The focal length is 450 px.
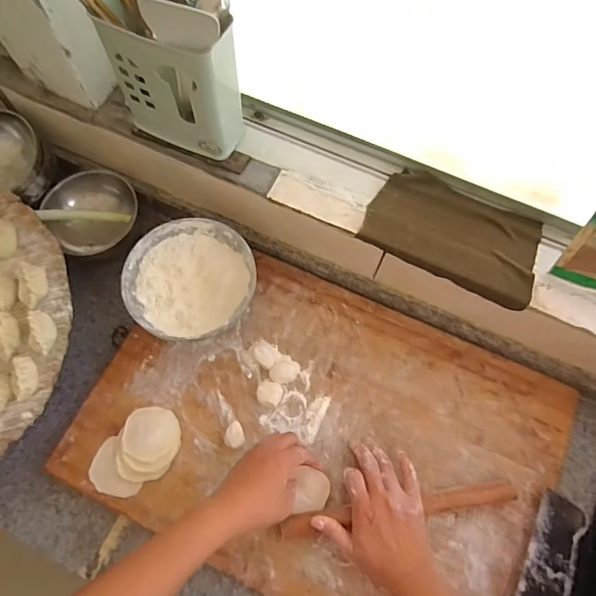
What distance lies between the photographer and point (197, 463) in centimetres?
57.1

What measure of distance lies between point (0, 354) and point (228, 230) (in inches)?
12.09

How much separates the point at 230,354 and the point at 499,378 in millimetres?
365

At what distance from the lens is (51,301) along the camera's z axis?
1.774 feet

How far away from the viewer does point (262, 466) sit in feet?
1.599

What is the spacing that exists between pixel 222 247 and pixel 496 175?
367 mm

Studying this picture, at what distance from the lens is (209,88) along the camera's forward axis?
478mm

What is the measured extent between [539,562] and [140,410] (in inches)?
20.16

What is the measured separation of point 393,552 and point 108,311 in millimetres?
491

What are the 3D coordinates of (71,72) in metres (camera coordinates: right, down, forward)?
(-0.275, -0.273, 0.546)

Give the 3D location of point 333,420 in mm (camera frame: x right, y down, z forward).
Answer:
(46, 160, 589)

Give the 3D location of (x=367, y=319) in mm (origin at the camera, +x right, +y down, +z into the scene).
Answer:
(99, 31, 638)

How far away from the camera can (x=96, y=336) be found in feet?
2.130

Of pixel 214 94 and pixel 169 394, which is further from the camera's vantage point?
pixel 169 394

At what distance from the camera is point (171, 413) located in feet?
1.932

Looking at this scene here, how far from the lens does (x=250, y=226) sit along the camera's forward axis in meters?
0.666

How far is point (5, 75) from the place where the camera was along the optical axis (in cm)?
63.1

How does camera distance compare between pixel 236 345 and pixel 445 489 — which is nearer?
pixel 445 489

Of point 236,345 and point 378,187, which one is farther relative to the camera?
point 236,345

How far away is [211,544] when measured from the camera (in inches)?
17.11

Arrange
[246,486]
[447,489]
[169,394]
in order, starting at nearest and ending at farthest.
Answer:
[246,486] → [447,489] → [169,394]

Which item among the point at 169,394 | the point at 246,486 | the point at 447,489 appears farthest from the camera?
the point at 169,394

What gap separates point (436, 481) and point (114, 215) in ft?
1.950
